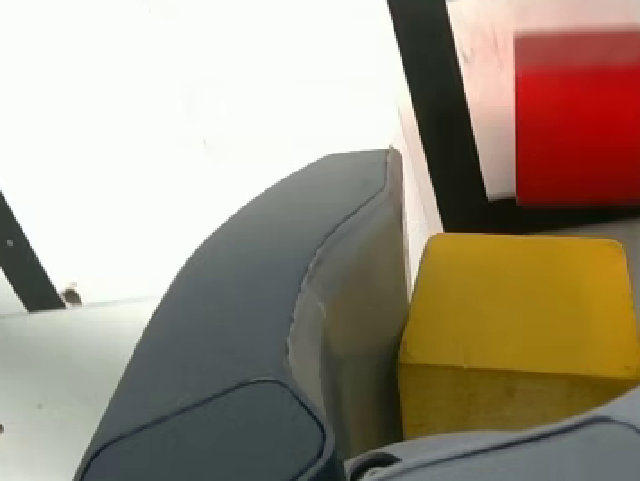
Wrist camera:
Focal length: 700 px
> Let me know the depth of the surface at (69, 350). Use cm.
About 33.0 centimeters
> The surface at (549, 79) and the surface at (17, 108): which is further from the camera?
The surface at (17, 108)
> Distance from the surface at (296, 56) to the surface at (49, 173)? Use cm.
About 11.3 centimeters
> What's the depth of the surface at (49, 173) in this frame? Use cm.
About 28.3 centimeters
> Could you estimate how far the surface at (465, 76) is from the camera? Use cm.
About 22.4 centimeters
> Between the surface at (579, 178) and the surface at (296, 56), which is further from where the shot was taken?
The surface at (296, 56)
